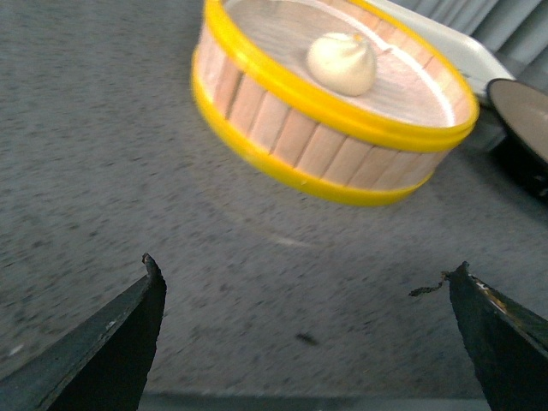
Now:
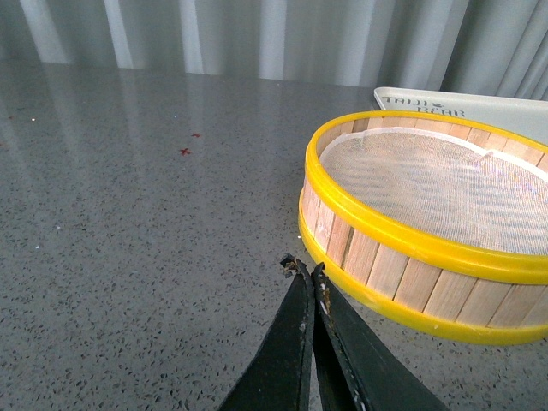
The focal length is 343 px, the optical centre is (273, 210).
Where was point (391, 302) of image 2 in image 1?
[268, 156]
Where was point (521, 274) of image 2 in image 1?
[381, 136]
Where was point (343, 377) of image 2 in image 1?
on the gripper
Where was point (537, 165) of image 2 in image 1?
[424, 67]
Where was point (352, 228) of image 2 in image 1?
[241, 73]
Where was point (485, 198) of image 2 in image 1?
[374, 87]
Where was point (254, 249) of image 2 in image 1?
[136, 91]
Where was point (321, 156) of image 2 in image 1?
[226, 4]
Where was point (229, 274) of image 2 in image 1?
[103, 109]
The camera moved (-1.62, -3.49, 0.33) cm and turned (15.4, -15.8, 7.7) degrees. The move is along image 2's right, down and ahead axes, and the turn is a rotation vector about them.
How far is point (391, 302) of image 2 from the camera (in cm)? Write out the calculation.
In image 1: (268, 156)
Lens distortion: small
With the camera's turn undone = (268, 156) rotated by (-15.4, 15.8, -7.7) degrees = (364, 243)
Shift in y = 243 - 302 = -59 px
Pixels from centre = 243 - 210 = 33 px
Depth = (focal length * move down - pixels from centre * move ahead) / shift = (343 * (-3.49) - 33 * 0.33) / (-59) = (-1197.07 - 10.89) / (-59) = -1207.96 / (-59) = 20.5 cm
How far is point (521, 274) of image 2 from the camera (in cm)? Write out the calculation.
In image 1: (381, 136)
Lens distortion: small
With the camera's turn undone = (381, 136) rotated by (-15.4, 15.8, -7.7) degrees = (487, 204)
Shift in y = 204 - 274 = -70 px
Pixels from centre = 204 - 210 = -6 px
Depth = (focal length * move down - pixels from centre * move ahead) / shift = (343 * (-3.49) - (-6) * 0.33) / (-70) = (-1197.07 - (-1.98)) / (-70) = -1195.09 / (-70) = 17.1 cm
